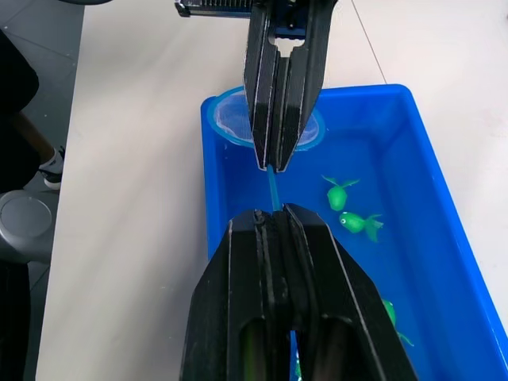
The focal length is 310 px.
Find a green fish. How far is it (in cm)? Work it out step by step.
Location: (337, 196)
Opposite edges: (337, 211), (340, 184)
Size in the image = sqrt((340 - 337)^2 + (211 - 184)^2) = 27 px
Physical size: about 2.4 cm
Distance from the camera = focal length * physical size / size in the image = 310 * 2.4 / 27 = 27.6 cm
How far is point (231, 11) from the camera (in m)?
0.139
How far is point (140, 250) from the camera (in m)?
0.275
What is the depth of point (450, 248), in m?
0.215
